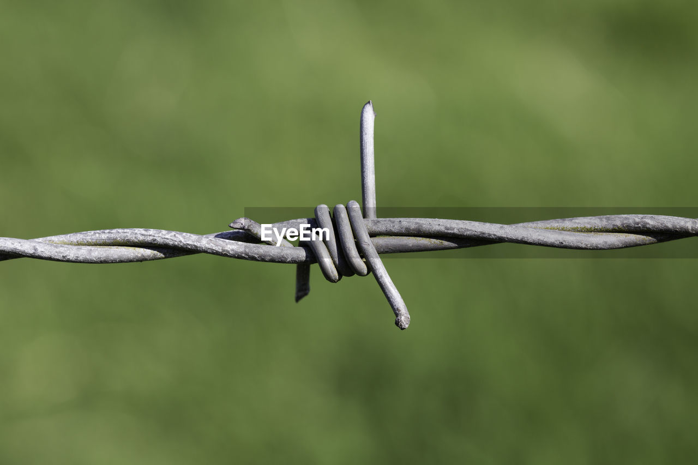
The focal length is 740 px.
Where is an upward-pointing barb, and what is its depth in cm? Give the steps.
Position in the image: (368, 161)
Edge pixels: (368, 101), (369, 217)
Size in pixels = √((369 − 368)² + (217 − 101)²) = 116 px
Physical size ≈ 1.7 cm
Depth = focal length × physical size / size in pixels = 740 × 1.7 / 116 = 10.8 cm
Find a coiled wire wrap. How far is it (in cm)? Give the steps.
Position in the image: (342, 253)
Edge pixels: (239, 218), (409, 313)
Size in pixels = √((409 − 239)² + (313 − 218)²) = 195 px
Physical size ≈ 2.9 cm
Depth = focal length × physical size / size in pixels = 740 × 2.9 / 195 = 11.0 cm
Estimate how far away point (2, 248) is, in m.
0.112
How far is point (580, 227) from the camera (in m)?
0.115
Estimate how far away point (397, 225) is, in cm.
11.3
